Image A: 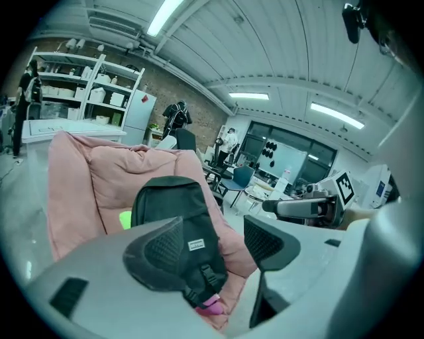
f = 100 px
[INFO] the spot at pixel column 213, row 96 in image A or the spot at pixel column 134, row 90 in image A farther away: spot at pixel column 213, row 96 in image A
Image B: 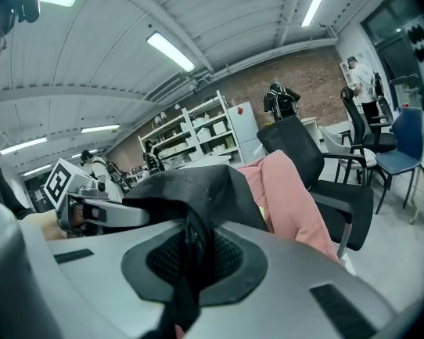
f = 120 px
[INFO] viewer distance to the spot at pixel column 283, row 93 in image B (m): 1.60
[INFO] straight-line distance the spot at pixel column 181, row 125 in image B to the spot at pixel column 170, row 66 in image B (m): 1.57
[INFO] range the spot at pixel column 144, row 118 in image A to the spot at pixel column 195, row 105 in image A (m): 2.11
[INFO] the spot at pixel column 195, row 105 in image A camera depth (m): 3.48
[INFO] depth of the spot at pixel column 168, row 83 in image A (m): 2.46
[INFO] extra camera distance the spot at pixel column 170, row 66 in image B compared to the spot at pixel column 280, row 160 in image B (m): 1.62
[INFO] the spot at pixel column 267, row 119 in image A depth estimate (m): 3.69
